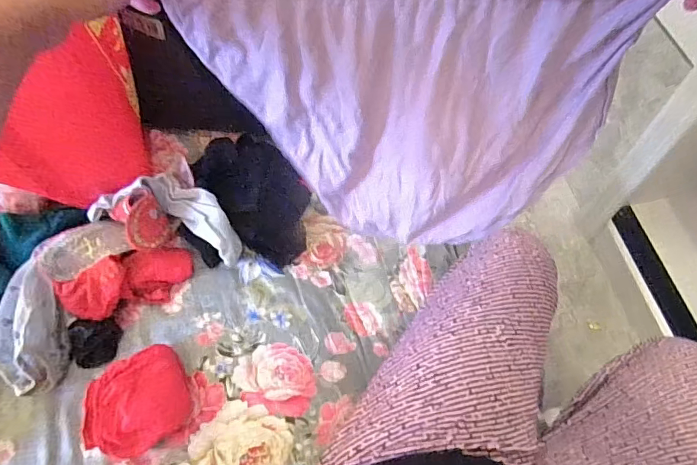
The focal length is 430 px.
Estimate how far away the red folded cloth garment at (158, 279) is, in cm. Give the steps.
Edge pixels: (121, 263), (195, 263)
Actual span ≈ 8.9 cm
Apparent span = 195 − 121 = 74 px
Depth = focal length × actual span ÷ apparent span = 430 × 8.9 ÷ 74 = 51.7 cm
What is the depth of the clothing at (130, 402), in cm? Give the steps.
Edge pixels: (137, 352), (137, 458)
Actual span ≈ 11.3 cm
Apparent span = 458 − 352 = 106 px
Depth = focal length × actual span ÷ apparent span = 430 × 11.3 ÷ 106 = 45.8 cm
